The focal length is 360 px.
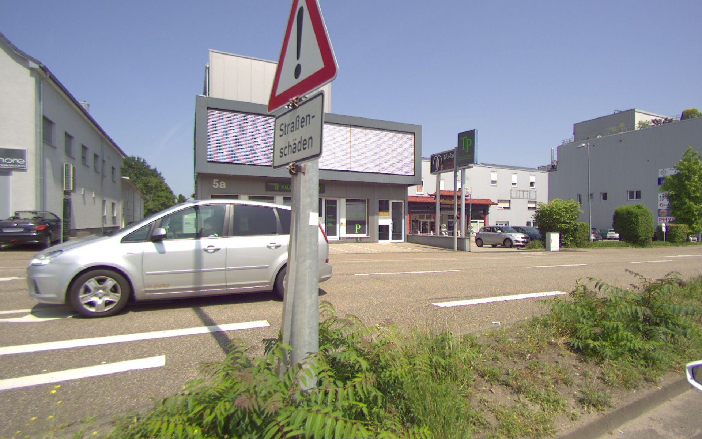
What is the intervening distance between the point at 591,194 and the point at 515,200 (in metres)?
17.1

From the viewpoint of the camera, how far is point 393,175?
22715mm

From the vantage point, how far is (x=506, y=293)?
6.59m

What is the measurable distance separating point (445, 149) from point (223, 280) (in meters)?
18.5

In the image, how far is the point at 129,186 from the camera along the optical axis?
147 feet

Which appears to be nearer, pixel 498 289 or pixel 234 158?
pixel 498 289

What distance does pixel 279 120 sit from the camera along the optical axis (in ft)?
7.09

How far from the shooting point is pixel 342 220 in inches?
252

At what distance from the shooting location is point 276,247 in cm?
571

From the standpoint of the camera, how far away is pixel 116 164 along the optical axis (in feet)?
120

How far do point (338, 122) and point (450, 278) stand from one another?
24.0 ft

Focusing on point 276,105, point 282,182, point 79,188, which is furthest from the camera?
point 79,188

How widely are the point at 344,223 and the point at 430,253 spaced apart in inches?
388

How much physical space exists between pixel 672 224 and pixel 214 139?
34021 millimetres

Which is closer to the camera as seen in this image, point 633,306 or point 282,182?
point 633,306

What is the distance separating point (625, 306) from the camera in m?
3.72

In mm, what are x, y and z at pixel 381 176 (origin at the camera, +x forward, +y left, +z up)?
(22321, -1744, 2717)

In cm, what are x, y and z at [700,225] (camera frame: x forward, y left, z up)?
(3201, -3086, -26)

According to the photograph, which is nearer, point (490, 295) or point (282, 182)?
point (490, 295)

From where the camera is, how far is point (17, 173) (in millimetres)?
16090

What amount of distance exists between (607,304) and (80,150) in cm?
2993

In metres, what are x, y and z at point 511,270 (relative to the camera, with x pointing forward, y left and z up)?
(10.27, -4.50, -1.32)

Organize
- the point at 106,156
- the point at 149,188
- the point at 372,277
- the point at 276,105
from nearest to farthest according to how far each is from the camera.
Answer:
the point at 276,105 → the point at 372,277 → the point at 106,156 → the point at 149,188
